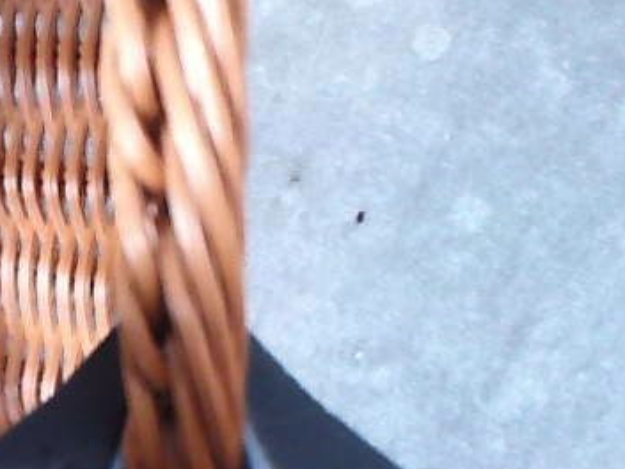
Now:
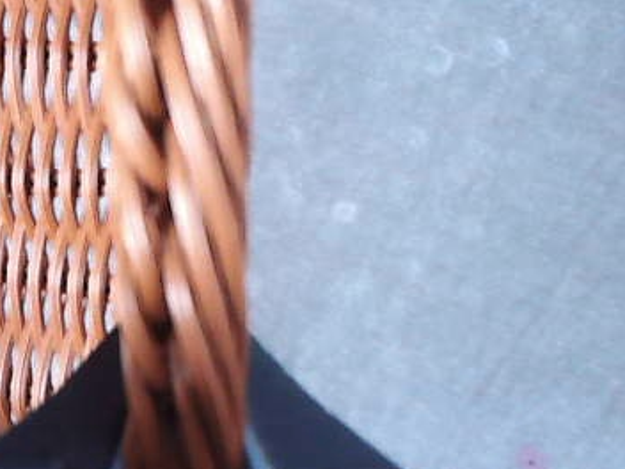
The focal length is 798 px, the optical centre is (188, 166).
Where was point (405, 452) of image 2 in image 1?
out of view
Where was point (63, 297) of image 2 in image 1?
moved
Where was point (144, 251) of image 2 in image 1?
moved
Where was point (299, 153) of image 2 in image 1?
[571, 13]
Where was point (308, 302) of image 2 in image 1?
[558, 251]
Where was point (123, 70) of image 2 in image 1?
moved
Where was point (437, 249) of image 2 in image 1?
out of view
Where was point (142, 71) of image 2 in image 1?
moved
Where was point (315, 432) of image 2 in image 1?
on the gripper
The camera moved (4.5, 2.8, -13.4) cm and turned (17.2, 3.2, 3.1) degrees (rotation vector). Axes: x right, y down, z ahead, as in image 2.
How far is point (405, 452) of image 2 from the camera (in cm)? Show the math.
Same point in image 1: out of view, so can't triangulate
Estimated depth ≈ 33.4 cm
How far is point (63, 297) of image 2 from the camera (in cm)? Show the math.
Same point in image 1: it moved, so can't triangulate
Estimated depth ≈ 18.1 cm
